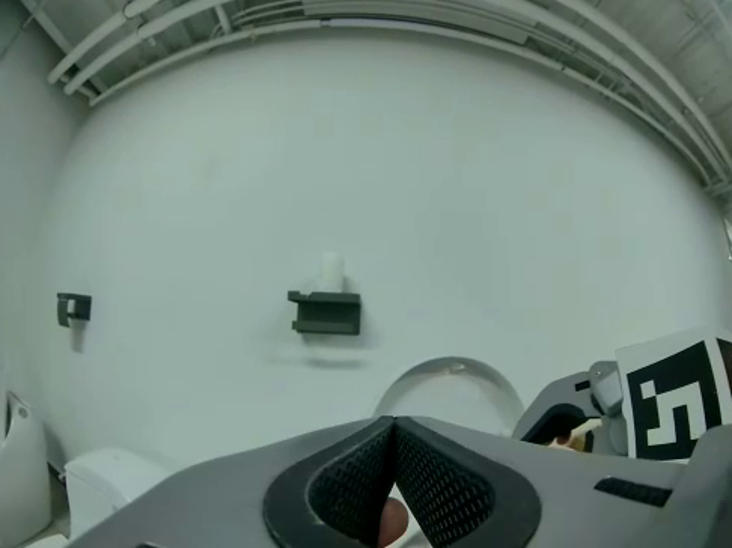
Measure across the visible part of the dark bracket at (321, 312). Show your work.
Real size ≈ 16.7 cm
Opposite edges: (296, 312), (359, 314)
Size in pixels = √((359 - 296)² + (314 - 312)²) = 63 px
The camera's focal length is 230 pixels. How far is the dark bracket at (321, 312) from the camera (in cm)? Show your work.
Depth = focal length · real size / size in pixels = 230 · 16.7 / 63 = 61.0 cm
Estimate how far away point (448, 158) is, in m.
0.674
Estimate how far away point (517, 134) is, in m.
0.726
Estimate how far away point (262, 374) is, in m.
0.548
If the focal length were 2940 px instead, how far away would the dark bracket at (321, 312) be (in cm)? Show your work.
Depth = focal length · real size / size in pixels = 2940 · 16.7 / 63 = 779.3 cm
